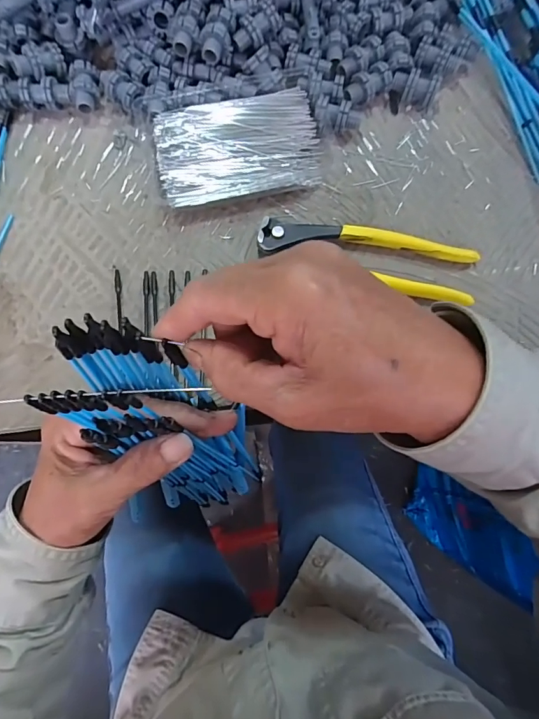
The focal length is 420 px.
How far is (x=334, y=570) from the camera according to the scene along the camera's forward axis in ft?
1.505

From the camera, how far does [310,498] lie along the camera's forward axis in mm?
488

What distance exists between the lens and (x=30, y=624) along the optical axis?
0.236m

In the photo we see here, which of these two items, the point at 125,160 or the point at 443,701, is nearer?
the point at 443,701

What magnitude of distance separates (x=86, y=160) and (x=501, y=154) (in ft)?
1.133

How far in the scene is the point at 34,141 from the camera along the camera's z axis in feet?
1.171

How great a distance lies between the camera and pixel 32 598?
0.232 meters

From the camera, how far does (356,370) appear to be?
0.145m

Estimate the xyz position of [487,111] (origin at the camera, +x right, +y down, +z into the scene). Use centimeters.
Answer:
(18.7, -21.2, 36.5)

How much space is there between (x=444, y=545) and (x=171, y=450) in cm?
93.2

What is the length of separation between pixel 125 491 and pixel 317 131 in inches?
11.76

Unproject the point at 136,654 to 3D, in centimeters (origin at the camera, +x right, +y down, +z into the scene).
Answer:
(-13.6, 30.1, 43.4)

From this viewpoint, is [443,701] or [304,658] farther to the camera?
[304,658]

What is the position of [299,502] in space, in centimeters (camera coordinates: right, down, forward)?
(3.5, 16.8, 50.0)

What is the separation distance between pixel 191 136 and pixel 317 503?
0.388m

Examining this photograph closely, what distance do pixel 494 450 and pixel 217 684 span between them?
0.830 feet

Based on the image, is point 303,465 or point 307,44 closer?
point 307,44

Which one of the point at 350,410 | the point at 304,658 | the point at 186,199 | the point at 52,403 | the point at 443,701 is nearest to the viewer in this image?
the point at 350,410

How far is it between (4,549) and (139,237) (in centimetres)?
23.1

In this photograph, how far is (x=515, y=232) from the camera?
0.339m

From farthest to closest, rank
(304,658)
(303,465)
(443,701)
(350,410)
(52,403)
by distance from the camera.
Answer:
1. (303,465)
2. (304,658)
3. (443,701)
4. (52,403)
5. (350,410)

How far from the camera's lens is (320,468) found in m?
0.483

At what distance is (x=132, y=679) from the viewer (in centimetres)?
42.7
